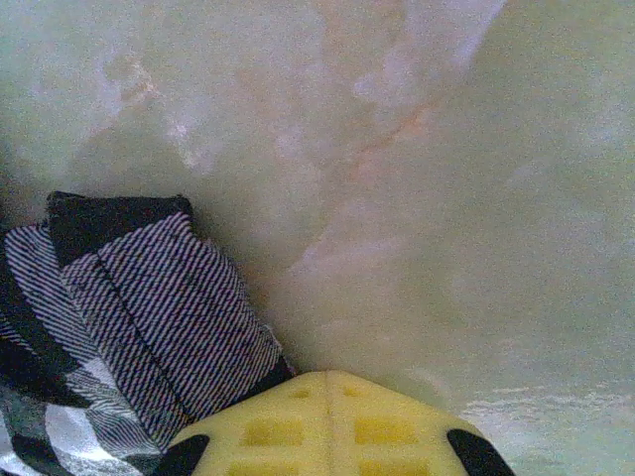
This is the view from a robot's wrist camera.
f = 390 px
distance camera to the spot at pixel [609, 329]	6.0 cm
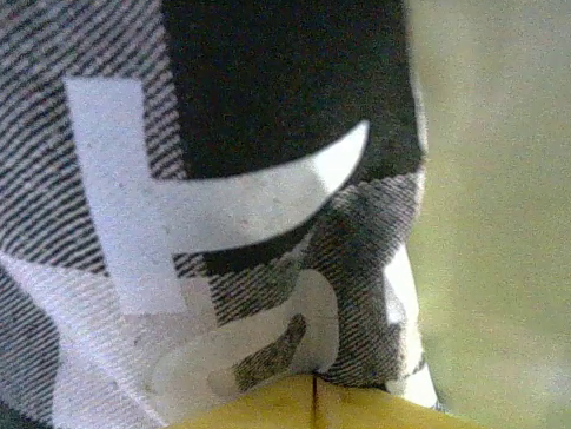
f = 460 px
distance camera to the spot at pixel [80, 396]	8.5 cm
